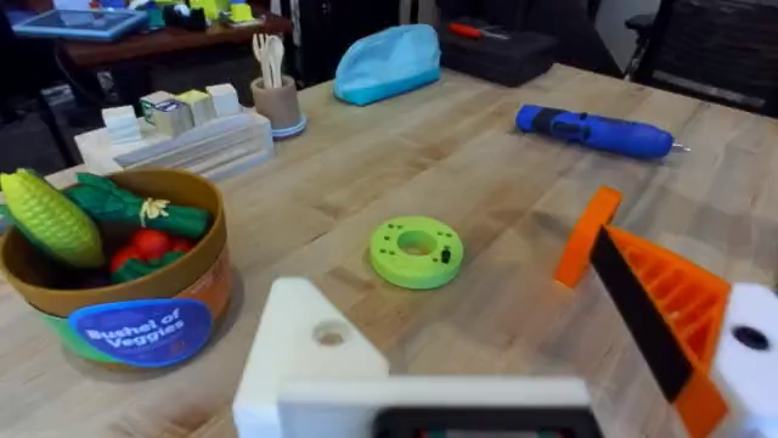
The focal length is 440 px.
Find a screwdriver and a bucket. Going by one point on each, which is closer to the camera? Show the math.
Screwdriver: at (593, 129), depth: about 60.4 cm
Bucket: at (128, 298), depth: about 26.2 cm
Depths: 26.2 < 60.4
Answer: bucket
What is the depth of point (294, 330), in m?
0.107
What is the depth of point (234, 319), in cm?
36.3
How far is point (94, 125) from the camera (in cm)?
244.9
